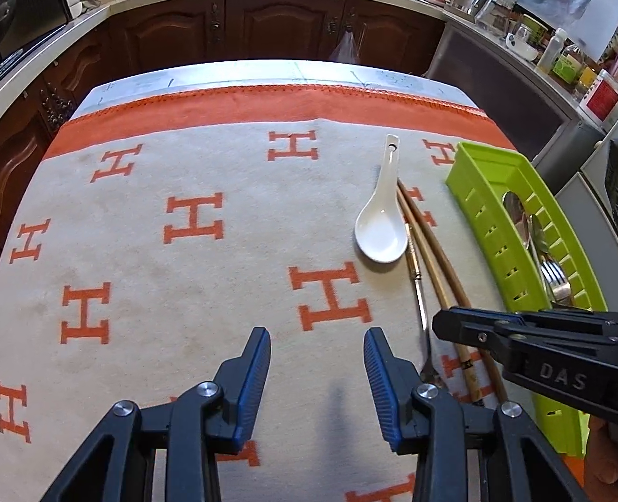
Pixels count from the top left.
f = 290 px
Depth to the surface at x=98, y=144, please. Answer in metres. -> Around 0.236 meters
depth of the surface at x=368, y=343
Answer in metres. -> Around 0.111 meters
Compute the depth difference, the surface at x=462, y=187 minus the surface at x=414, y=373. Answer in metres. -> Around 0.153 meters
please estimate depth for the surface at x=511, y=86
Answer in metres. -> Around 0.548 meters
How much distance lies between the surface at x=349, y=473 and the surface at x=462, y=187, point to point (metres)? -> Around 0.250 meters
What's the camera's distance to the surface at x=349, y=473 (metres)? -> Around 0.127 meters
